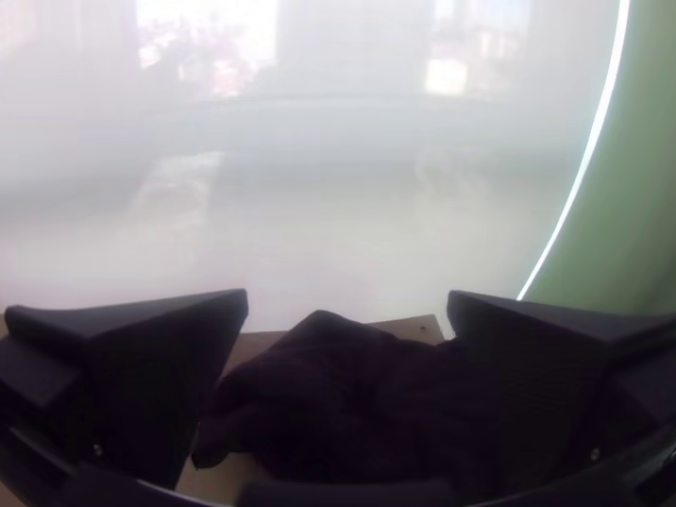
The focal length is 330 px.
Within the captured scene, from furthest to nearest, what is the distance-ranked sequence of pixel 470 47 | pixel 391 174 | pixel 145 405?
pixel 391 174
pixel 470 47
pixel 145 405

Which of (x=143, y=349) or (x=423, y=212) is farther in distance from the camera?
(x=423, y=212)

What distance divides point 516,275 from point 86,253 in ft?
2.501

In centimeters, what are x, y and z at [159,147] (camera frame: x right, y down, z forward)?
(-20.7, -11.5, 31.7)

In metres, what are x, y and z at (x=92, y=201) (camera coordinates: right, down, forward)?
(-0.333, -0.058, 0.344)

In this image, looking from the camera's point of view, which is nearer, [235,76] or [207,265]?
[235,76]

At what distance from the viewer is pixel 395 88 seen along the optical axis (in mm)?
311

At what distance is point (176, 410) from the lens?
2.61 inches

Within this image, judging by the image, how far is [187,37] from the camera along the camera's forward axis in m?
0.243

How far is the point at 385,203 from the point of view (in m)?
0.411

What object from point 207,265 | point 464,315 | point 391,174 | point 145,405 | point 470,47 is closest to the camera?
point 145,405

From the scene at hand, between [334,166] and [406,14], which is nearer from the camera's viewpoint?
[406,14]

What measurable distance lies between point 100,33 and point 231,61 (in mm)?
164

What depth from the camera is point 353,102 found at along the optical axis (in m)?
0.317

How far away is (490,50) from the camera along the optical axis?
284mm

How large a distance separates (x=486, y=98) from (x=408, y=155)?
0.401 ft

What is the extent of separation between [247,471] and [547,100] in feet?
1.796

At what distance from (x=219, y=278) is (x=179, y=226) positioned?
0.334ft

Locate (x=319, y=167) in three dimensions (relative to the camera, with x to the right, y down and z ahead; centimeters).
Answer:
(-2.2, -9.9, 36.5)

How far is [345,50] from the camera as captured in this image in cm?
27.7

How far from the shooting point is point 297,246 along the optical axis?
0.438 metres

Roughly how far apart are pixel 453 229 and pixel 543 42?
297 mm

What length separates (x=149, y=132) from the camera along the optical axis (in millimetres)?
303
